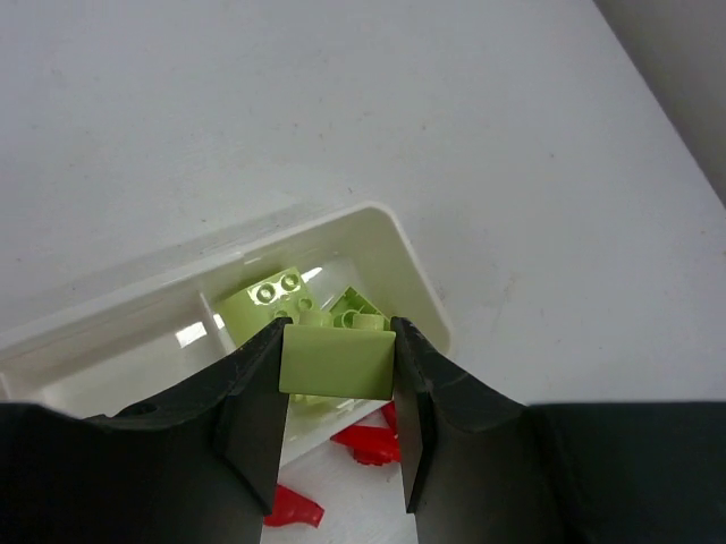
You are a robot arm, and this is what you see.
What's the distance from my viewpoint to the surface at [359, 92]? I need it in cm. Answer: 33.2
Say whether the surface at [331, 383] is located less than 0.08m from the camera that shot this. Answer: No.
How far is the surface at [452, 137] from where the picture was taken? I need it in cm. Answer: 35.1
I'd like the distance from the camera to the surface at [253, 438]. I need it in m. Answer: 0.090
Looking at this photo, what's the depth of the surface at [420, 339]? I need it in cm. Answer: 12.1
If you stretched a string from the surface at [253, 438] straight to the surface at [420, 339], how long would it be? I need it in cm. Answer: 5.1
